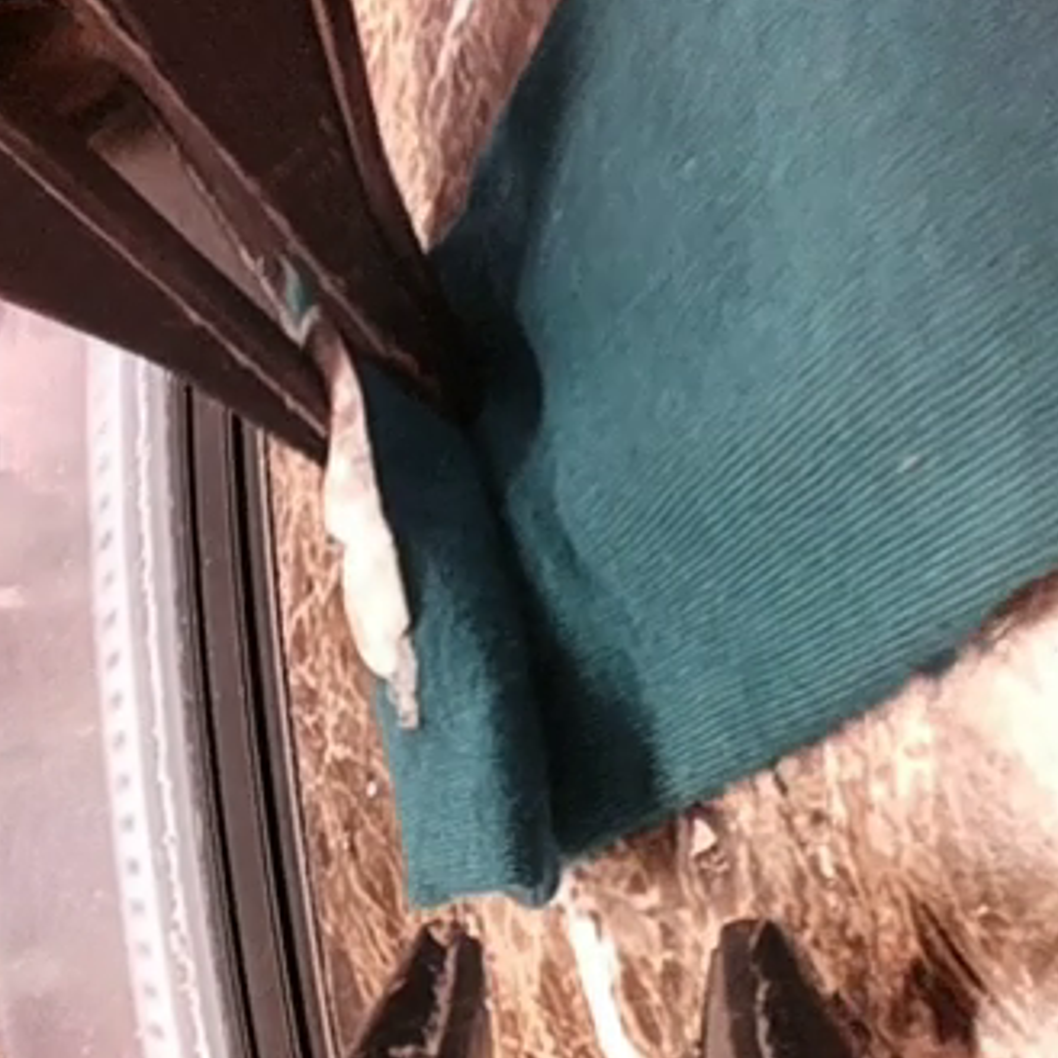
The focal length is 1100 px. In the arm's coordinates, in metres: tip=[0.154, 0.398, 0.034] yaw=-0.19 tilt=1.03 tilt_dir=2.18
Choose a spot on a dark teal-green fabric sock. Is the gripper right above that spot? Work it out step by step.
Dark teal-green fabric sock: pixel (873, 274)
Where the gripper would land: (816, 924)
Gap right in the picture ≈ 0.013 m
Gap up in the picture ≈ 0.055 m
Picture right, in the arm's axes = (cos(yaw), sin(yaw)) = (cos(-0.19), sin(-0.19)) = (0.982, -0.189)
Picture up, in the arm's axes = (-sin(yaw), cos(yaw)) = (0.189, 0.982)
Move = gap right × picture right + gap up × picture up = 0.013 × (0.982, -0.189) + 0.055 × (0.189, 0.982) = (0.023, 0.052) m
Target = tip + move = (0.154, 0.398) + (0.023, 0.052) = (0.177, 0.450) m
Distance to move = √(0.023² + 0.052²) = 0.057 m
Lined up (within 0.02 m)? 0.057 ≥ 0.02, so no
